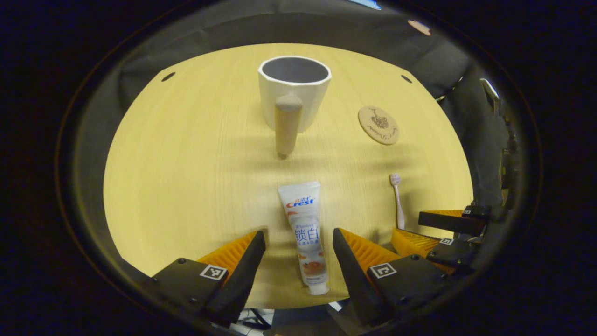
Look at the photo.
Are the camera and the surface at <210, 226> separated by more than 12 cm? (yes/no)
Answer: yes
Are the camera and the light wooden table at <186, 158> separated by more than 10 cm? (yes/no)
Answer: yes
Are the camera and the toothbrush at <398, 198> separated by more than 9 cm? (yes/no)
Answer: yes
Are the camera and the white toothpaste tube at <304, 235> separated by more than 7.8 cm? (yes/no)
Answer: yes
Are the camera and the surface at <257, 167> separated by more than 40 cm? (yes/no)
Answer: no
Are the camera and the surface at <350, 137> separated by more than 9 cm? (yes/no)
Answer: yes
